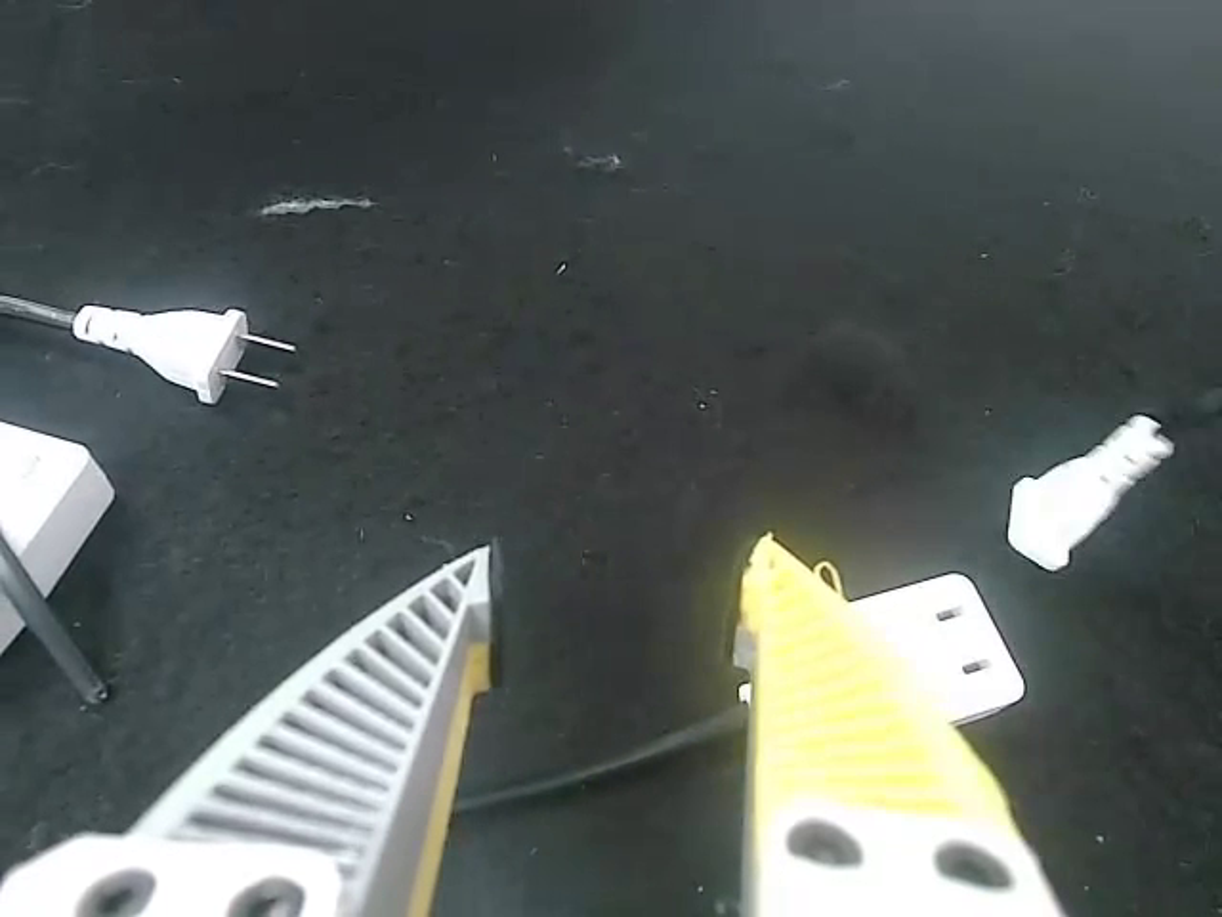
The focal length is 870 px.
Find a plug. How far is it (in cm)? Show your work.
Pixel: (193, 348)
Endpoints: (182, 386), (184, 309)
Apparent span = √((184 - 182)² + (386 - 309)²) = 77 px
Real span ≈ 2.1 cm
Distance = focal length · real span / apparent span = 870 · 2.1 / 77 = 23.7 cm
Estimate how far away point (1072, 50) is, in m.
0.396
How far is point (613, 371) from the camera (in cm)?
24.8
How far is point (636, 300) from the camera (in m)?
0.267
